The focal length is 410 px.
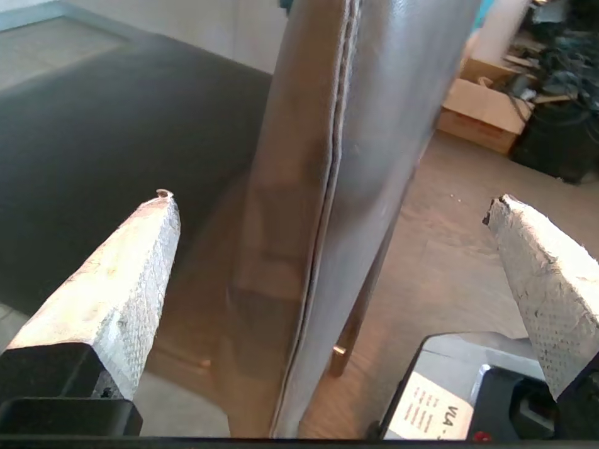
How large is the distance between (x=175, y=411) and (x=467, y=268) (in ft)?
2.83

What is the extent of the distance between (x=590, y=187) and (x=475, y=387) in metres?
1.39

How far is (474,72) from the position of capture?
1.79m

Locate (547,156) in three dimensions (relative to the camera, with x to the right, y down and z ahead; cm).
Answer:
(94.7, -26.1, 155.5)

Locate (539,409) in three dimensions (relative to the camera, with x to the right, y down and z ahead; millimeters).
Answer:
(395, 304, 663)

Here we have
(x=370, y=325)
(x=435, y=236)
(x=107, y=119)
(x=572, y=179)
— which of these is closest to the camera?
(x=107, y=119)

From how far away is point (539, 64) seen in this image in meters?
1.67

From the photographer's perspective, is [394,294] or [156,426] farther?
[394,294]

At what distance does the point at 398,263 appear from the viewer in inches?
45.68

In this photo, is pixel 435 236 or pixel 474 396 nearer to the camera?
pixel 474 396

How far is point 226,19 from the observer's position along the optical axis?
1551 millimetres

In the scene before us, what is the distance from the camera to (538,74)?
5.352ft

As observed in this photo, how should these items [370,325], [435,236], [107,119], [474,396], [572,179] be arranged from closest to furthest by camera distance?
1. [107,119]
2. [474,396]
3. [370,325]
4. [435,236]
5. [572,179]

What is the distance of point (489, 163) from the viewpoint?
1.67 m

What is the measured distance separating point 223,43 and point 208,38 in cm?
7.1

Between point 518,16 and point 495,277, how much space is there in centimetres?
113.4

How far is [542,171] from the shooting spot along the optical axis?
1.61 metres

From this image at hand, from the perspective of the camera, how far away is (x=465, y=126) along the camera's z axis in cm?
162.7

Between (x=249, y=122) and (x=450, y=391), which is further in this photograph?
(x=450, y=391)

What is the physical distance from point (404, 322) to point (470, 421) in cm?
42.0

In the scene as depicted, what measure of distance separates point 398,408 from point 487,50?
5.453 feet

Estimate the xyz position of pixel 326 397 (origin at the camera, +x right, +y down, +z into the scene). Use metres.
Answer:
(0.056, 0.353, 0.831)

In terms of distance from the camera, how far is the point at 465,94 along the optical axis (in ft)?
5.30
